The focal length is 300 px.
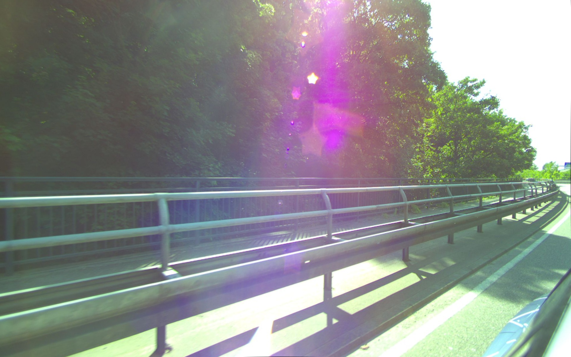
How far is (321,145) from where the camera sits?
590 inches

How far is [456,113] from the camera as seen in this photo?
95.8 feet

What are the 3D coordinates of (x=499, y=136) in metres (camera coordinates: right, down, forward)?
(22.25, -3.85, 30.20)

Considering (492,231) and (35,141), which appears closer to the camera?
(35,141)

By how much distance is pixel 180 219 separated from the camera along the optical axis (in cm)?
782

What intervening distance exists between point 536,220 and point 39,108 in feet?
46.7

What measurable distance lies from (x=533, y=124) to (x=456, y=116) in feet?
27.9

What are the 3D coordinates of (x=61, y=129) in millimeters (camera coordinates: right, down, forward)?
(-5325, -1057, 7137)

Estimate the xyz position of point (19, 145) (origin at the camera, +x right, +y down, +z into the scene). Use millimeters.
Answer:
(-5594, -617, 6302)

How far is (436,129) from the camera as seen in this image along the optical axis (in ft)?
95.7

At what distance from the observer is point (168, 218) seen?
24.3 ft

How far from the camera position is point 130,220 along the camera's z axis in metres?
6.82

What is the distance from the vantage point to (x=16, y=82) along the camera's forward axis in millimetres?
7511

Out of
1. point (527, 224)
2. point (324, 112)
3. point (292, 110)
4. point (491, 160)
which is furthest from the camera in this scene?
point (491, 160)

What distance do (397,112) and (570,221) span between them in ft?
35.5

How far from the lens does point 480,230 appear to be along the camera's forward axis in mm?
7398

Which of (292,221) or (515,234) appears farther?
(292,221)

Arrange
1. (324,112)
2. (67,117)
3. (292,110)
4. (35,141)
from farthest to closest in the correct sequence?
1. (324,112)
2. (292,110)
3. (67,117)
4. (35,141)

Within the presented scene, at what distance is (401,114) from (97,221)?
21.4 meters

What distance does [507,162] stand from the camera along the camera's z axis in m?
24.1

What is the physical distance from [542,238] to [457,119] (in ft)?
77.7

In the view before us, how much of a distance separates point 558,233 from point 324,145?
368 inches
